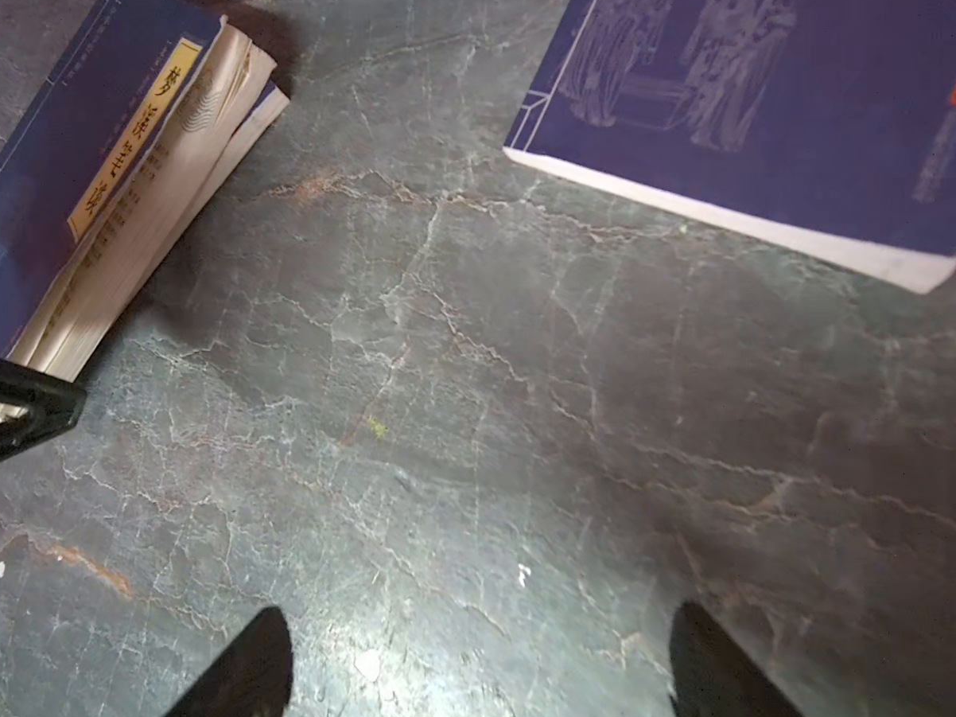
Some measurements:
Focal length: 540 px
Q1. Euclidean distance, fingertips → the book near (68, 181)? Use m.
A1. 0.270 metres

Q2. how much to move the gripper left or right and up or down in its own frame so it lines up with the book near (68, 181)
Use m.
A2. left 0.191 metres / up 0.037 metres

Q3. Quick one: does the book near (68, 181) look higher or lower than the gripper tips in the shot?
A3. higher

